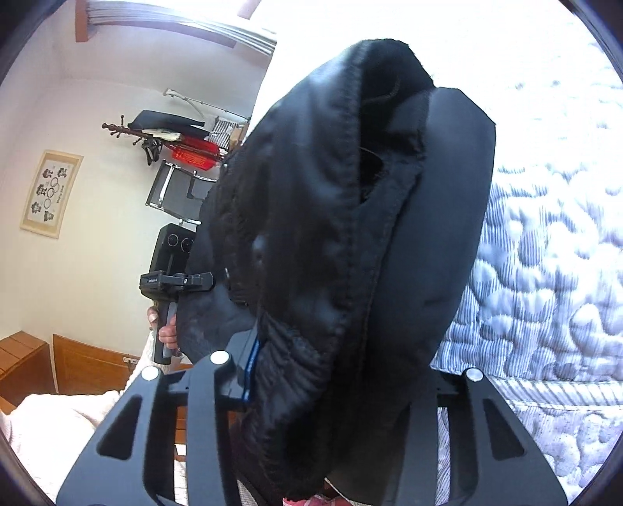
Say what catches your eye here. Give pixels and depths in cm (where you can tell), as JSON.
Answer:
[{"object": "pants", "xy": [331, 195], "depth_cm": 6.9}, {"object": "quilted blue-white bedspread", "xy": [545, 253]}, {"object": "coat rack", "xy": [156, 136], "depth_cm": 160.8}]

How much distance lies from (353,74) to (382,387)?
0.11 metres

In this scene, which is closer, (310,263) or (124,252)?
(310,263)

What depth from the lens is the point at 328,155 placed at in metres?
0.07

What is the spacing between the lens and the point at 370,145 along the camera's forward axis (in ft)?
0.26

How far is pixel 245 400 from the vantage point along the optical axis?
0.08 m

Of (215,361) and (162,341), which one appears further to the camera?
(162,341)

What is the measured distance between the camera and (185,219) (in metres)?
1.76

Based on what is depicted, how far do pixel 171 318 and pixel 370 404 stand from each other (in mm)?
291

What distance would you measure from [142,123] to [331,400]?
2476 mm

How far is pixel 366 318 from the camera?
0.07 m

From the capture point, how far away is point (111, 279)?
1.84 metres

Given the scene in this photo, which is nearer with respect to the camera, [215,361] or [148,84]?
[215,361]

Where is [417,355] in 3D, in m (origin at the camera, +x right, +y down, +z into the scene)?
(0.035, 0.034, 0.071)

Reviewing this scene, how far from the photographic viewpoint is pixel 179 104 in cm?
196.8

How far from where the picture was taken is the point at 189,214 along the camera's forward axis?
180.9 cm

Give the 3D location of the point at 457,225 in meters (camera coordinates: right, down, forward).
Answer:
(0.051, -0.010, 0.073)

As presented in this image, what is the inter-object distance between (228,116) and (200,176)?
86.7 centimetres
